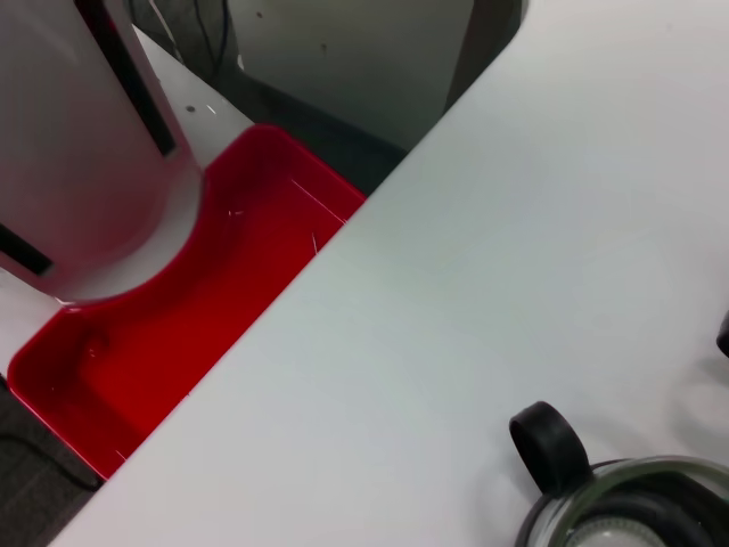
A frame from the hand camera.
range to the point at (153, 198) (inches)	25
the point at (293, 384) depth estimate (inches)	9
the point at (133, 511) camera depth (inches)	9
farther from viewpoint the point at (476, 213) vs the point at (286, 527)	point at (476, 213)
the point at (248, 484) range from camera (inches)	9
